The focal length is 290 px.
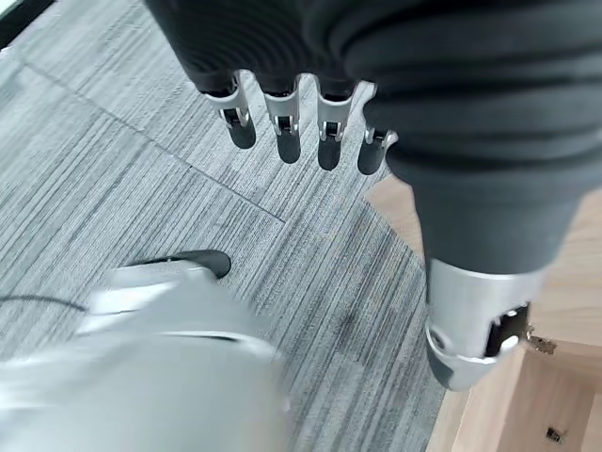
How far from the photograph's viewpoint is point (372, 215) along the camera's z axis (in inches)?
26.63

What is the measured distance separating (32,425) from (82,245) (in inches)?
19.09

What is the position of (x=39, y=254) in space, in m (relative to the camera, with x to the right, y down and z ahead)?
(-0.487, 0.022, 0.532)

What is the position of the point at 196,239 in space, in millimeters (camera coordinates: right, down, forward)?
(-224, -6, 586)

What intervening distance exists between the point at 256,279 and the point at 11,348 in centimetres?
43.0

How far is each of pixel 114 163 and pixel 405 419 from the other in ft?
2.582

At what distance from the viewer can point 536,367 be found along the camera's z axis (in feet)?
2.034

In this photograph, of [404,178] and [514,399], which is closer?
[404,178]

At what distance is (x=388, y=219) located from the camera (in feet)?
2.200

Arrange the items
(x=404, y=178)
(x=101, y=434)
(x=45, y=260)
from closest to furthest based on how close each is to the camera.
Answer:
(x=404, y=178), (x=101, y=434), (x=45, y=260)

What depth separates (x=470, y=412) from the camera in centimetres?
59.4

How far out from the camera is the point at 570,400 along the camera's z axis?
2.029ft

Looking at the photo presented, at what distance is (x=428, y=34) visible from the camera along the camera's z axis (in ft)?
0.150

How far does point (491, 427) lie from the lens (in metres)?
0.577

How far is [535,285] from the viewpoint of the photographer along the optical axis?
0.222 ft

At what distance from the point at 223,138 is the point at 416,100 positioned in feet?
2.100

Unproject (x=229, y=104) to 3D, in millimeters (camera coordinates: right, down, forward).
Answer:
(-37, -64, 136)

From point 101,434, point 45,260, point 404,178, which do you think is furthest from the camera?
point 45,260

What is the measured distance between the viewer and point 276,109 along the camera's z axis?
15.2cm

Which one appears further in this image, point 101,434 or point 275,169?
point 275,169

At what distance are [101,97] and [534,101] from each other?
0.761 m

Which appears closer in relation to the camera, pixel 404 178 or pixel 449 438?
pixel 404 178

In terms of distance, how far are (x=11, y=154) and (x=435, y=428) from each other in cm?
101.5
